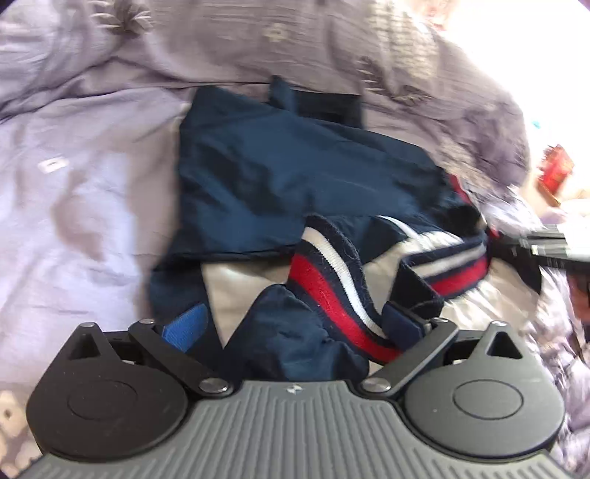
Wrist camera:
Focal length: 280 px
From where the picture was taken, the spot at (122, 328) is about 0.14 metres away.
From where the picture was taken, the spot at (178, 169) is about 0.24 metres away.
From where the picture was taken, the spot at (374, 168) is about 0.37 metres away.
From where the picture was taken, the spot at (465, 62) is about 0.44 metres away.
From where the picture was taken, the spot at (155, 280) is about 0.18 metres away.
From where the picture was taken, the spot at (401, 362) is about 0.07 metres away.
